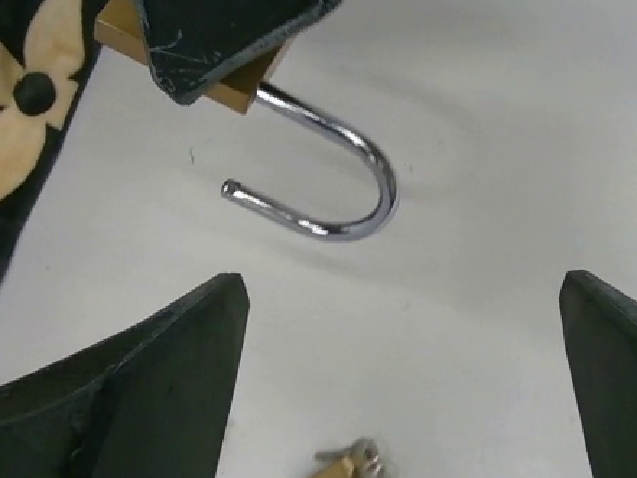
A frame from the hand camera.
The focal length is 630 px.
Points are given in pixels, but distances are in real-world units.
The vector from the point at (275, 357) to the point at (302, 384) has a length of 0.021 metres.
Out of the point at (275, 357) and the point at (630, 316), the one further from the camera is the point at (275, 357).
Looking through the camera, the point at (367, 251) is about 0.326 metres away.
The difference in camera distance, the point at (9, 178) minus the point at (302, 384), is 0.082 metres.
The point at (465, 210) sits 0.304 metres from the camera.
The image puts the point at (462, 126) at a depth of 0.308 metres.
A straight line from the point at (462, 126) to the point at (9, 178) would be 0.286 metres long.
